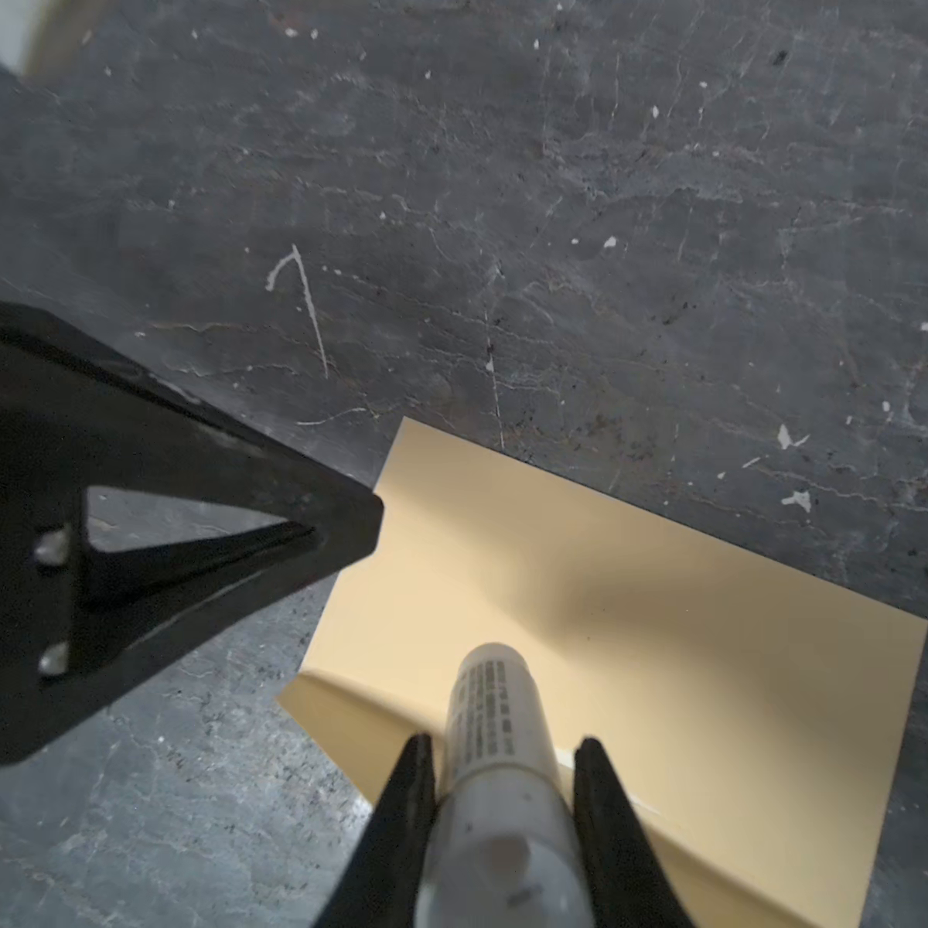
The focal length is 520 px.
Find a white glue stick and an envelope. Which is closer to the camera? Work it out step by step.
White glue stick: at (503, 868), depth ≈ 6.5 cm
Envelope: at (735, 674), depth ≈ 19.7 cm
Comparison: 6.5 < 19.7
Answer: white glue stick
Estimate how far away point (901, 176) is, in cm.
23.2
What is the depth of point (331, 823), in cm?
20.1
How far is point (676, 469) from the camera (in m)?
0.216
